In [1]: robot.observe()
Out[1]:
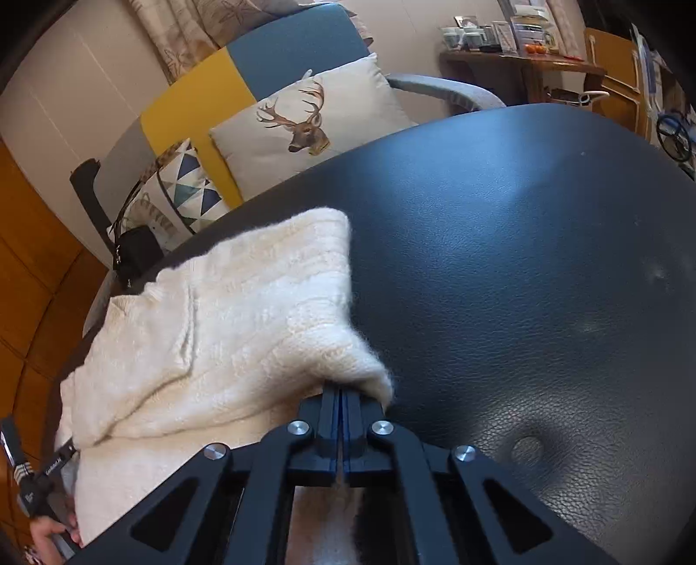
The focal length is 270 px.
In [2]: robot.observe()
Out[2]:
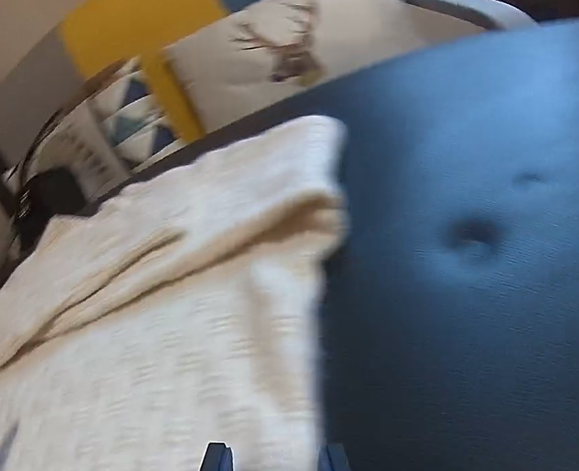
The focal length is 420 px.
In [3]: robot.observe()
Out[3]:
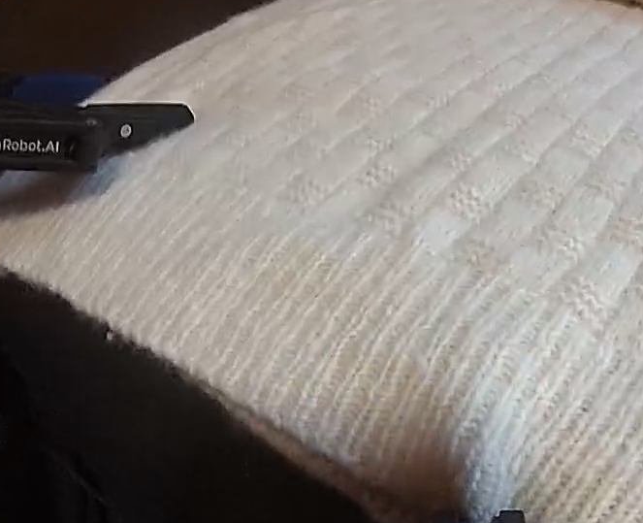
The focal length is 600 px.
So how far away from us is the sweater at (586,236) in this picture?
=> roughly 154 mm
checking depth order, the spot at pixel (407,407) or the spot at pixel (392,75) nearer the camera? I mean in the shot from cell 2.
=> the spot at pixel (407,407)
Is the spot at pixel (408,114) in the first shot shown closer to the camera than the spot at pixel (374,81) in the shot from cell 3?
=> no
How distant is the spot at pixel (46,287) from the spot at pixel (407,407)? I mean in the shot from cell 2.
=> roughly 321 mm
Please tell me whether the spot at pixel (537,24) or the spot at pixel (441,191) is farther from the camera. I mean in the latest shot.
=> the spot at pixel (537,24)
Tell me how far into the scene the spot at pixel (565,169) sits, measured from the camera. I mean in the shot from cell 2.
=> roughly 207 mm
